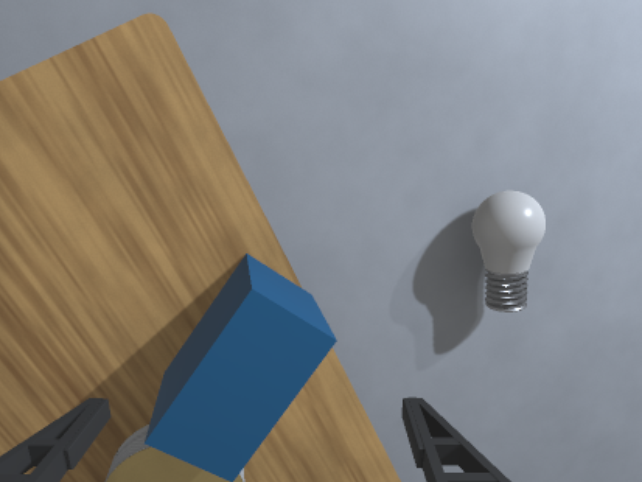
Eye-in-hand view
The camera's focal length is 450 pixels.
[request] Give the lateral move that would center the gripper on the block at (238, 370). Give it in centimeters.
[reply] 1.9 centimeters to the left
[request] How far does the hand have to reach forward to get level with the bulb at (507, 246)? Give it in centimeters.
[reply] 13.7 centimeters
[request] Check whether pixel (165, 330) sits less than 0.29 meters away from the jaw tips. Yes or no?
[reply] Yes
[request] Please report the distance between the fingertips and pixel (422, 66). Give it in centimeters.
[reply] 22.0 centimeters
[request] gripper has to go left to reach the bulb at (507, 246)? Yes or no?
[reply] No
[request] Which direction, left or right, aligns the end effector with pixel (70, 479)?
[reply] Left
